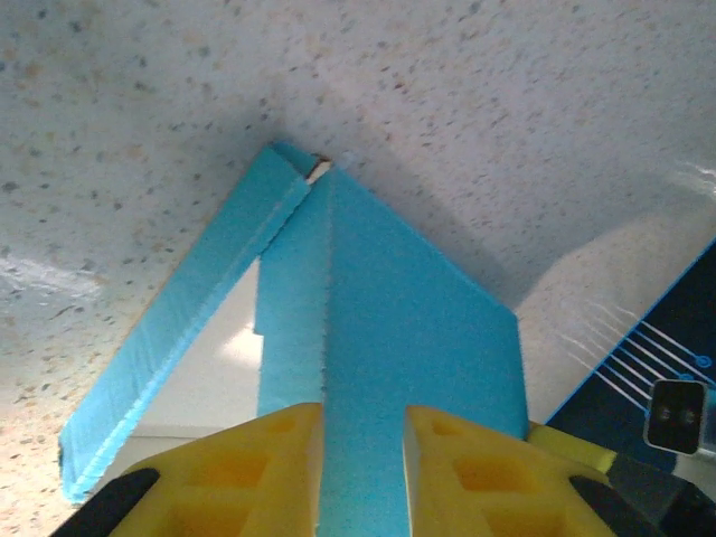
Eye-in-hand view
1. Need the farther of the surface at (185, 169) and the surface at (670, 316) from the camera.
The surface at (670, 316)
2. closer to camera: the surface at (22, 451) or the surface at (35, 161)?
The surface at (35, 161)
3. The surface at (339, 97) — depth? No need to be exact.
Around 14 cm
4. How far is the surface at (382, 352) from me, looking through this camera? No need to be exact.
Around 13 cm
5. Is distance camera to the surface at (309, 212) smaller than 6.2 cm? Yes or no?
No
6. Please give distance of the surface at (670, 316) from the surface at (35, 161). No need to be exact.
Around 83 cm
